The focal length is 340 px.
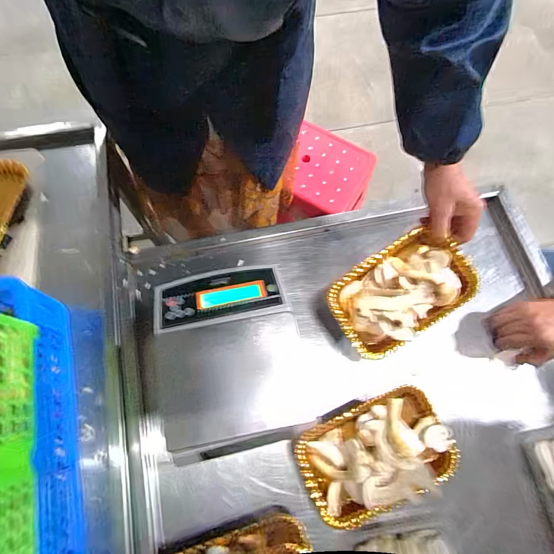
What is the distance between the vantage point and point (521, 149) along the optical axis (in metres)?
1.484

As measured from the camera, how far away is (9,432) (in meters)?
0.343

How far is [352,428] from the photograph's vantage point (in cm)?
44.3

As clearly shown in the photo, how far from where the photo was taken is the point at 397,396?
45.4 centimetres

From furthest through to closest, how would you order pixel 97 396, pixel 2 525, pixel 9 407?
1. pixel 97 396
2. pixel 9 407
3. pixel 2 525

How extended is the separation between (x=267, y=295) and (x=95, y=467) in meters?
0.323

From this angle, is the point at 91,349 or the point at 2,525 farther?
the point at 91,349

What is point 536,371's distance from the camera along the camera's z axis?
19.89 inches

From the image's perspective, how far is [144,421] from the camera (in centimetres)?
46.5

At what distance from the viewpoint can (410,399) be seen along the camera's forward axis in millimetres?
451

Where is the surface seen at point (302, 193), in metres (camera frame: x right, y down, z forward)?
(0.064, -0.211, 0.852)

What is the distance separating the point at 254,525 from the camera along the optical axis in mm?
418

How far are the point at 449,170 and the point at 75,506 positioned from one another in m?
0.634

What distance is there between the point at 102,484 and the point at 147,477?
0.190 feet

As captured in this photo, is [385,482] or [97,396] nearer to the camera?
[385,482]

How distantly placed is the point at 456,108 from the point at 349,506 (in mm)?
488

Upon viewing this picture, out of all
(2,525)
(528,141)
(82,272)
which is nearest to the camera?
(2,525)

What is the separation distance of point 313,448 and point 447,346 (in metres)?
0.259

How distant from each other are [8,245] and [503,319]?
0.796 metres

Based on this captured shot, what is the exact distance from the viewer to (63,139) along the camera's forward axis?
0.652 metres

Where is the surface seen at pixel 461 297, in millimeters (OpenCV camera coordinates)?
(249, 27, 456)

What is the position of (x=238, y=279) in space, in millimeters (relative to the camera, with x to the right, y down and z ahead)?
(-58, 5, 519)

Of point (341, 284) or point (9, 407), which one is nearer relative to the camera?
point (9, 407)
